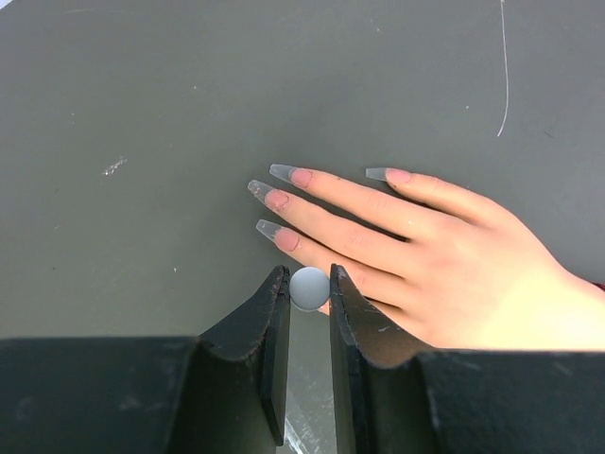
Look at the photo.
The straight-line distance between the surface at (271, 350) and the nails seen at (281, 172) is 128 mm.
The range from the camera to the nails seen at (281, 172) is 199 mm.
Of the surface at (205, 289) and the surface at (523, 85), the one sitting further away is the surface at (523, 85).
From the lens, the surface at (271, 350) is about 84 mm away.
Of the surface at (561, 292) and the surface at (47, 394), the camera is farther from the surface at (561, 292).
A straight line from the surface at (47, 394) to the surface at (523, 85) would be 285 mm long.
